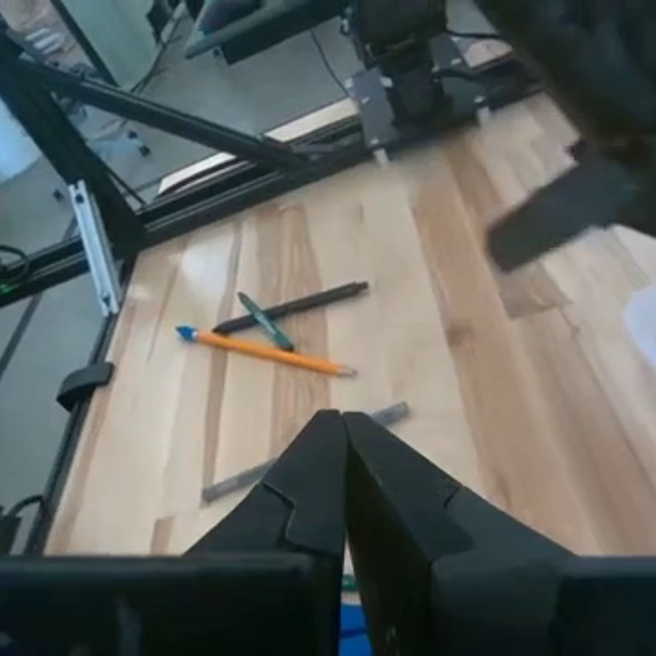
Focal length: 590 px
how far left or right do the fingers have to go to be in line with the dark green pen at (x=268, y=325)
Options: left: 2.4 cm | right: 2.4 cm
left: 2.4 cm
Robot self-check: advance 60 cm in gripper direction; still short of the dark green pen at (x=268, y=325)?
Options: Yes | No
No
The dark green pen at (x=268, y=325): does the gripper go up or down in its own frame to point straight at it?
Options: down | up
down
